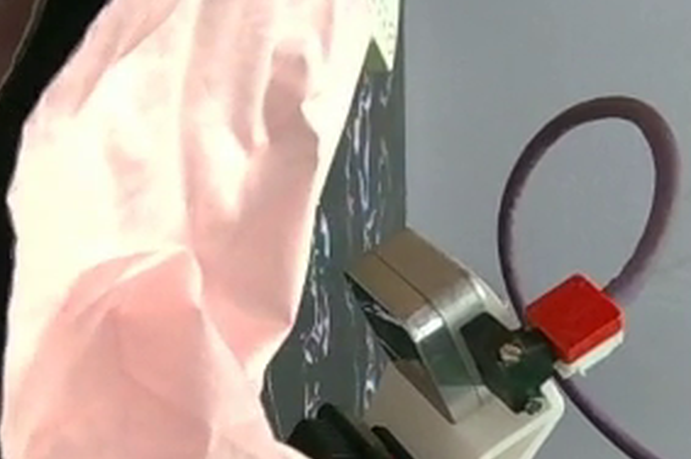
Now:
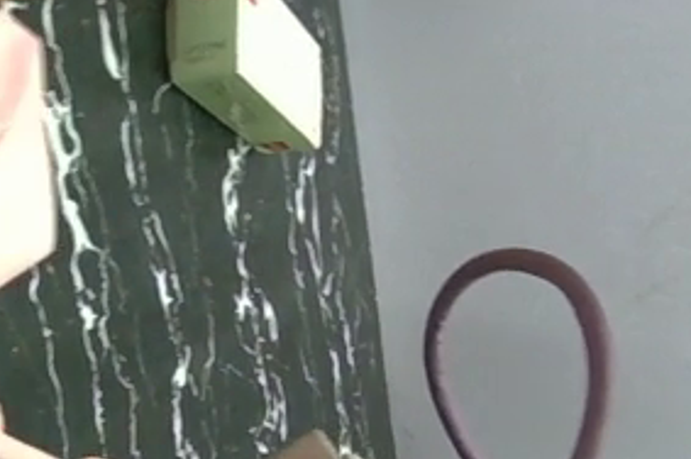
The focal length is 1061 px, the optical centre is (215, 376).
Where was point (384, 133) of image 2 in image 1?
[430, 86]
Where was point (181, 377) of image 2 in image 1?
hidden
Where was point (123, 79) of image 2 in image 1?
out of view
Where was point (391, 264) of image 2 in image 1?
[423, 217]
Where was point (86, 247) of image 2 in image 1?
hidden
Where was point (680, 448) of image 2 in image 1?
[683, 420]
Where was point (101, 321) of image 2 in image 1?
hidden
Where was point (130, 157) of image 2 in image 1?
hidden
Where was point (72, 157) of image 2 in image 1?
hidden
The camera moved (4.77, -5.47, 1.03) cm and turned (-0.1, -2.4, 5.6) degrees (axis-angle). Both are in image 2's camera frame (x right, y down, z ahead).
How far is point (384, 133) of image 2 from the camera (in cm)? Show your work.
In image 1: (430, 86)
Lens distortion: small
With the camera's turn undone = (430, 86) rotated by (0.1, 2.4, -5.6) degrees = (447, 59)
Disparity in y = 59 − 133 = -74 px
Pixels from centre = 59 − 376 = -317 px
Depth = (focal length × move down − pixels from centre × move ahead) / disparity = (1061 × (-5.47) − (-317) × 1.03) / (-74) = (-5803.67 − (-326.51)) / (-74) = -5477.16 / (-74) = 74.0 cm
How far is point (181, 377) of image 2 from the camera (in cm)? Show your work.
In image 1: hidden, so can't triangulate
Depth ≈ 46.7 cm
